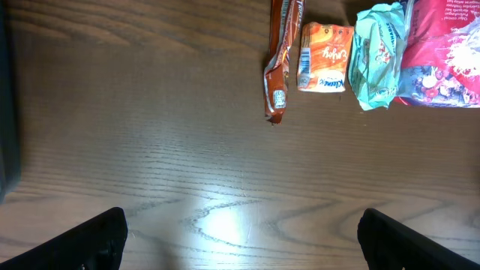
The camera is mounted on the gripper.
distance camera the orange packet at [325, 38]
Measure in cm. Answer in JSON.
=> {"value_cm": 26.1}
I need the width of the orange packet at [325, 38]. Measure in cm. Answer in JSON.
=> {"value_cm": 5.4}
